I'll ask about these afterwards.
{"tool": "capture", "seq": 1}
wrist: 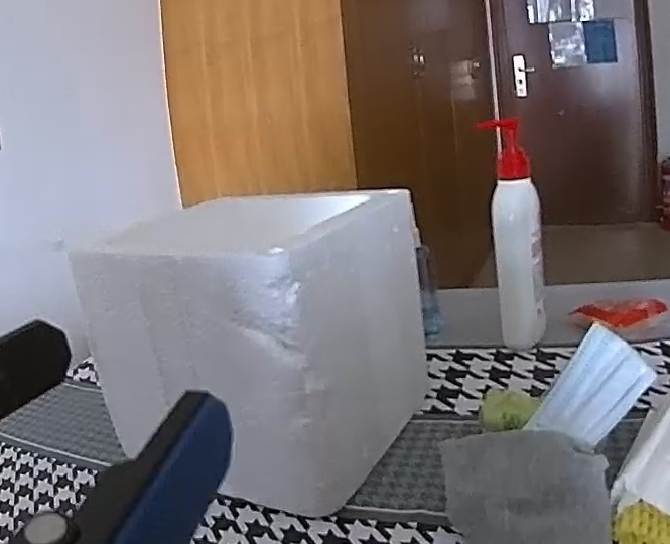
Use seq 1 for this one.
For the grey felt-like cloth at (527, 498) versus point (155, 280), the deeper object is point (155, 280).
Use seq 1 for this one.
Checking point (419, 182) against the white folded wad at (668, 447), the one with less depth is the white folded wad at (668, 447).
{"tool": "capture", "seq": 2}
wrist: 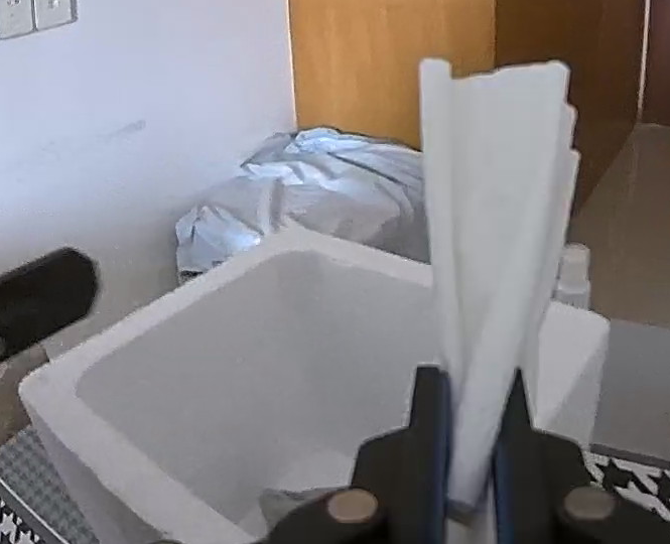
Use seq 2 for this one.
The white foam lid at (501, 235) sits 4.9 in from the camera.
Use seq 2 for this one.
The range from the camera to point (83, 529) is 14.0 in.
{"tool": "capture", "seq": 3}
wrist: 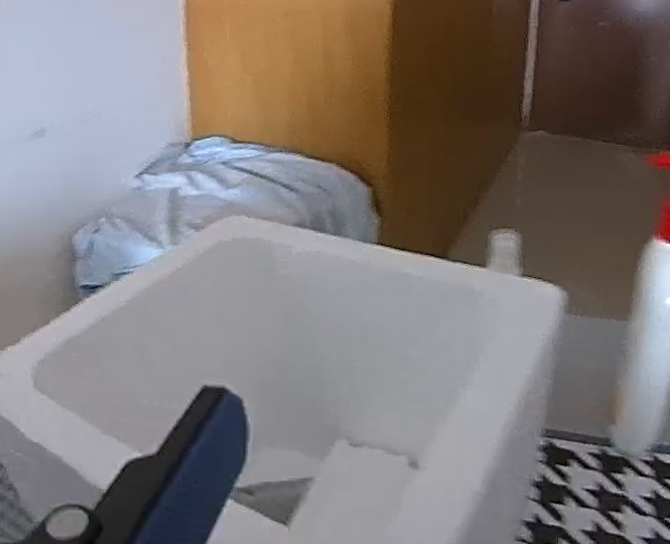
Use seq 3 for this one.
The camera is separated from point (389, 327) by 11.2 in.
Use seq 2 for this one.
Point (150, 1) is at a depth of 47.1 in.
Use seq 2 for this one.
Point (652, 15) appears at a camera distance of 120.4 in.
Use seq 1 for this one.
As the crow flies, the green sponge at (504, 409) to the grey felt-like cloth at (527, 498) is 3.5 in.
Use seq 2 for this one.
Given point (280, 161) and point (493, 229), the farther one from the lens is point (280, 161).
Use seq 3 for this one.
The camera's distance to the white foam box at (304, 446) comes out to 13.7 in.
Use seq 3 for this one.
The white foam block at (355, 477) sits 12.0 in from the camera.
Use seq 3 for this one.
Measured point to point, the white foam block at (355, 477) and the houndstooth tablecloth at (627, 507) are 6.6 in apart.
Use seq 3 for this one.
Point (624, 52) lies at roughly 127.1 in from the camera.
